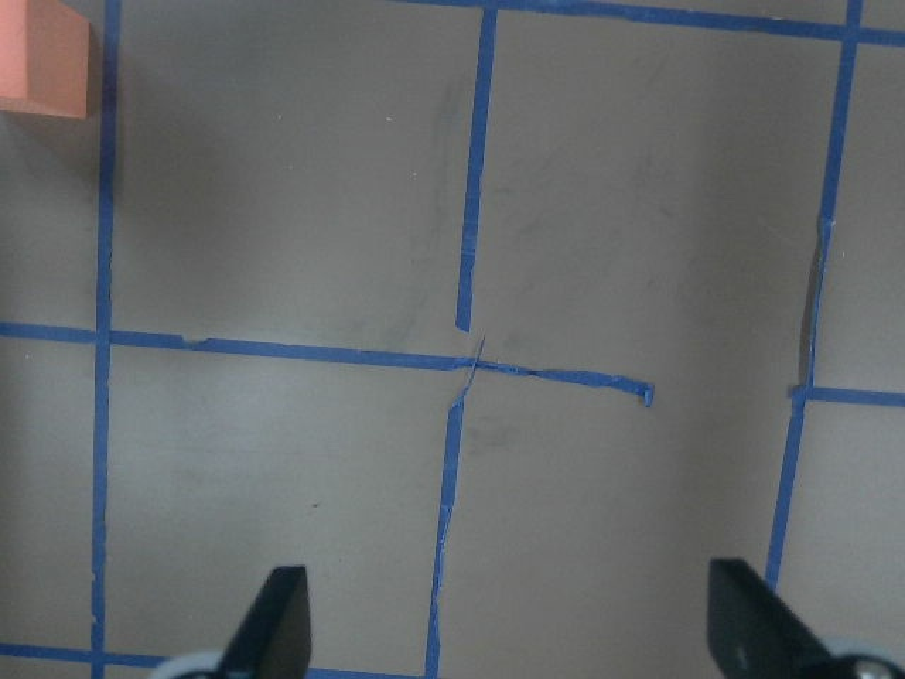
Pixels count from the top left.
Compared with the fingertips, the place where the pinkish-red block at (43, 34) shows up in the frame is higher.
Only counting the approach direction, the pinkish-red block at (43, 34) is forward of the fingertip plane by 9 inches.
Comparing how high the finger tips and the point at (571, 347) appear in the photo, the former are lower.
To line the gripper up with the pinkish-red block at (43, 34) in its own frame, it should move 10 inches left and 8 inches up.
